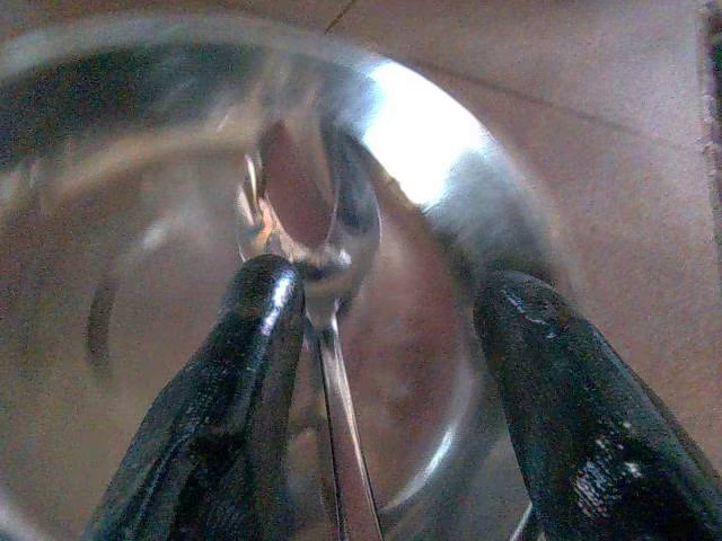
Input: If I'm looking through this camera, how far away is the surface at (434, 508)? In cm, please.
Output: About 10.3 centimeters from the camera.
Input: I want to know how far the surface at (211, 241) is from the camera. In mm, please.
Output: It's 137 millimeters away.
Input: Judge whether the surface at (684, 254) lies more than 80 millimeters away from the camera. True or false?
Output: true
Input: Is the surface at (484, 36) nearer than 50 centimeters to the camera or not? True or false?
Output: true
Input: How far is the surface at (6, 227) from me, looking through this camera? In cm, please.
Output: I'd estimate 12.9 centimeters.
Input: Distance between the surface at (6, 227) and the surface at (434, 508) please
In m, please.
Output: Somewhere around 0.137 meters.
